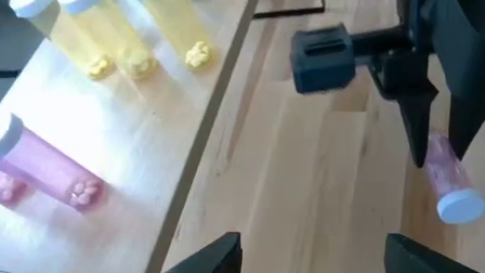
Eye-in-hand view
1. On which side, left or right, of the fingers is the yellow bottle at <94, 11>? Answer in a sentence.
The side of the gripper that the yellow bottle at <94, 11> is on is the left.
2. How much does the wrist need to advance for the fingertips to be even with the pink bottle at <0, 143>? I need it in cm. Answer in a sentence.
Moving straight along its axis, the tool tip reaches the level of the pink bottle at <0, 143> after 5.1 centimeters.
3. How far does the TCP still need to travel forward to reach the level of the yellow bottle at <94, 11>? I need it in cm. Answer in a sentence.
Along the tool axis, the yellow bottle at <94, 11> sits beyond the tool tip by 12.6 centimeters.
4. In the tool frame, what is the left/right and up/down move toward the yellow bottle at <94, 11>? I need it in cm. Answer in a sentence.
The sideways and vertical offset from the gripper's axis to the yellow bottle at <94, 11> is 12.2 centimeters to the left and 8.3 centimeters up.
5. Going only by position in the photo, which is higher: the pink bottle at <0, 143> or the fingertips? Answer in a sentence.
The pink bottle at <0, 143> is higher in the photo.
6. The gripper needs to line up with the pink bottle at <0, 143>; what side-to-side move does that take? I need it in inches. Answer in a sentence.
With respect to the gripper tips, the lateral displacement of the pink bottle at <0, 143> is 5.3 inches to the left.
